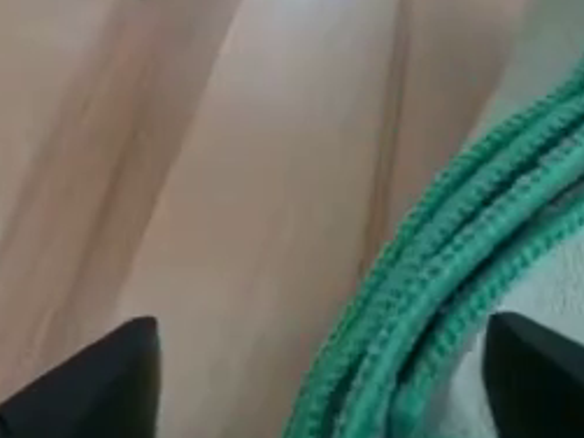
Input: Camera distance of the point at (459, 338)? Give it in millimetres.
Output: Around 123mm.
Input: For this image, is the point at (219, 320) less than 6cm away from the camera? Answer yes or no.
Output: no
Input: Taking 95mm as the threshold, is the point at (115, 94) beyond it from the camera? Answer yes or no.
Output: yes
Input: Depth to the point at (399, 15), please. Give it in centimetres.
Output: Depth: 20.4cm.
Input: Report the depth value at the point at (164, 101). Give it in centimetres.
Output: Around 14.3cm.
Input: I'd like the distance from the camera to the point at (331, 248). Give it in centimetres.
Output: Its depth is about 14.4cm.
